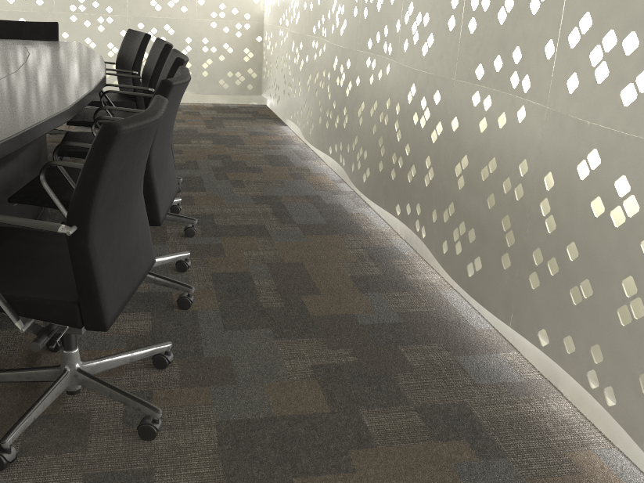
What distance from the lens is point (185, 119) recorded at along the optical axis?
562 cm

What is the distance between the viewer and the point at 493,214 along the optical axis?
7.09ft

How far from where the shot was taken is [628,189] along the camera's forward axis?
1.67 m

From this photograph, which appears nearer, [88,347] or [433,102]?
[88,347]

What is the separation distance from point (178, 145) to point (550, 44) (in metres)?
3.16

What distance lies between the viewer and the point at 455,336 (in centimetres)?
224

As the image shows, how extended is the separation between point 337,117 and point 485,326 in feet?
7.02

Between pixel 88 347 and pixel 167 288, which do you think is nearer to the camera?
pixel 88 347

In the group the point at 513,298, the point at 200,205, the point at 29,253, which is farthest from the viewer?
the point at 200,205

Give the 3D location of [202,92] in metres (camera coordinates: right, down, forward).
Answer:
(-1.09, -1.35, 6.28)

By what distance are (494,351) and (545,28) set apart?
3.13 feet

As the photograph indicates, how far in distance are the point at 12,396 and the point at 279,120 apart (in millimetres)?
4349

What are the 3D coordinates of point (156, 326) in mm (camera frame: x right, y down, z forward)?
(-522, 266, 2168)

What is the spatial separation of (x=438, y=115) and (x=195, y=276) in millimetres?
1071

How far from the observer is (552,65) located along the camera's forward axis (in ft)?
6.02

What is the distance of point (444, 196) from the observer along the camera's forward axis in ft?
8.25

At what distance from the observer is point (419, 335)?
2.23 m

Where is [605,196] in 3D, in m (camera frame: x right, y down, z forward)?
(0.65, -0.10, 1.62)

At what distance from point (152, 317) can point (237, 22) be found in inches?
178

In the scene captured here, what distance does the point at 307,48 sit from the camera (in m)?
4.57

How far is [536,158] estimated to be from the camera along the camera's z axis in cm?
192

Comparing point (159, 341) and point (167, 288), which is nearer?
point (159, 341)

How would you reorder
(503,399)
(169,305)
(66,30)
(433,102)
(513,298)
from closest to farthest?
(503,399)
(513,298)
(169,305)
(433,102)
(66,30)
